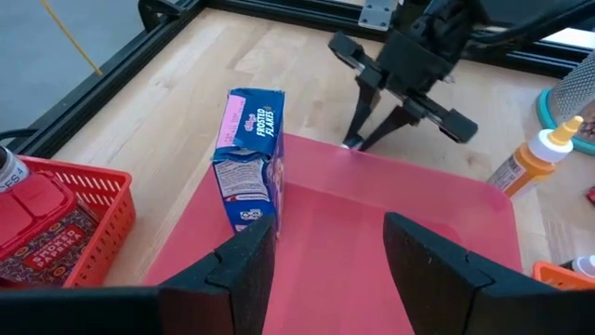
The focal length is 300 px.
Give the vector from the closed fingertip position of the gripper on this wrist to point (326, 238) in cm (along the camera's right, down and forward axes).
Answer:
(1.6, 4.7, 18.4)

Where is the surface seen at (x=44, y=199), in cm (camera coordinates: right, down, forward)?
(-18.0, 2.1, 21.0)

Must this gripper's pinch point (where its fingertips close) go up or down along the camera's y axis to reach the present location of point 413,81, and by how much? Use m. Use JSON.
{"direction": "up", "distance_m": 0.099}

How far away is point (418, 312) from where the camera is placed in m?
0.081

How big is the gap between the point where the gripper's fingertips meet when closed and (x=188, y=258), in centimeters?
17.8

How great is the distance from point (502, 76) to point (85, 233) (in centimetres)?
57.6

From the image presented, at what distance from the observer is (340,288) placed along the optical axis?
0.267 meters

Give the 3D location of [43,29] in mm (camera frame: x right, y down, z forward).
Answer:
(-1676, -921, 1945)

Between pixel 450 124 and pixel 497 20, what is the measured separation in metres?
0.090

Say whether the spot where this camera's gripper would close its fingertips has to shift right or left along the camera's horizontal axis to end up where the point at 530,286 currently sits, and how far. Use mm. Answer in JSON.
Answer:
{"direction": "right", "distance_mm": 34}

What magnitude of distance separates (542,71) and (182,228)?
56.6 cm

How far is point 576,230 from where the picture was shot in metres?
0.312

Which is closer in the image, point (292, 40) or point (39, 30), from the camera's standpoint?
point (292, 40)

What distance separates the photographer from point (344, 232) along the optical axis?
29.8cm

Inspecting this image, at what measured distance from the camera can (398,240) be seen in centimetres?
9.2

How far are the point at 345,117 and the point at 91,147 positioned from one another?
1.010 feet

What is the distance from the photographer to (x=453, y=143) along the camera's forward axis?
377 mm

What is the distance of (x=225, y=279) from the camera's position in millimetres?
61

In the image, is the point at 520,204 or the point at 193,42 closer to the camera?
the point at 520,204

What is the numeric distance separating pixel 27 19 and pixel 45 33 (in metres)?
0.248

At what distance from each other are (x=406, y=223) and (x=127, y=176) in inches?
9.61

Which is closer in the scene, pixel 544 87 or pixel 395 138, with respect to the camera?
pixel 395 138

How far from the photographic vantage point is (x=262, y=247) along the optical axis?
8.3 cm

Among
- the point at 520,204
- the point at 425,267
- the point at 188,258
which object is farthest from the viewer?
the point at 520,204

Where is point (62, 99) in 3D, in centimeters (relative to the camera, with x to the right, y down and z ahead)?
(-125.3, -37.6, 157.1)

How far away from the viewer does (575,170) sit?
0.360 meters

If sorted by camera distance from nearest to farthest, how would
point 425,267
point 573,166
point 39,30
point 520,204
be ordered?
1. point 425,267
2. point 520,204
3. point 573,166
4. point 39,30
